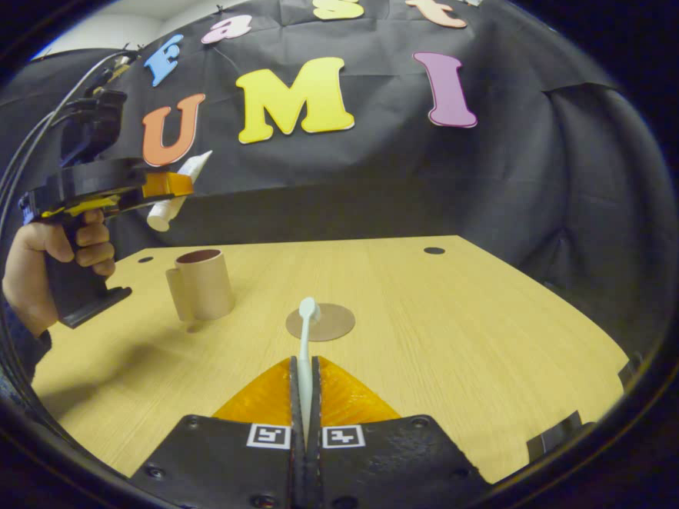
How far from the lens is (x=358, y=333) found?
275 mm

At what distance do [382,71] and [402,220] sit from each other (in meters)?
0.505

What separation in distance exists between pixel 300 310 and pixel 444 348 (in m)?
0.165

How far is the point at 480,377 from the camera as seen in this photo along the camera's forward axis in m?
0.177

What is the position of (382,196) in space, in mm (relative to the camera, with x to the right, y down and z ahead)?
(117, -174, 636)

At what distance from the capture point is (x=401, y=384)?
0.188m

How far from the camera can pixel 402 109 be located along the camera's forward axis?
529 millimetres

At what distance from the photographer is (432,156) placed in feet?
1.862

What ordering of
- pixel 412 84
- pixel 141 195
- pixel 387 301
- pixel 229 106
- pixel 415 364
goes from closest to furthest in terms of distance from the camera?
1. pixel 141 195
2. pixel 415 364
3. pixel 387 301
4. pixel 412 84
5. pixel 229 106

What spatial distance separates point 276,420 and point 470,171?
0.701 m

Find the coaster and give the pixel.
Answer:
(325,324)

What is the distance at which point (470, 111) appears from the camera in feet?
1.578

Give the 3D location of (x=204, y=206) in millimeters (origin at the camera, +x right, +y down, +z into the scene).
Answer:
(-416, -171, 670)

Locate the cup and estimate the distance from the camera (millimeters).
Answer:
[201, 283], 290 millimeters

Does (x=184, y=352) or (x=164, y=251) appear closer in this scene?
(x=184, y=352)

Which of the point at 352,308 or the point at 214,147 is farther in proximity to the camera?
the point at 214,147

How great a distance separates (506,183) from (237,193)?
2.547 feet

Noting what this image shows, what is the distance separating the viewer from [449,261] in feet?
1.554

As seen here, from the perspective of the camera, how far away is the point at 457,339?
24.2 cm
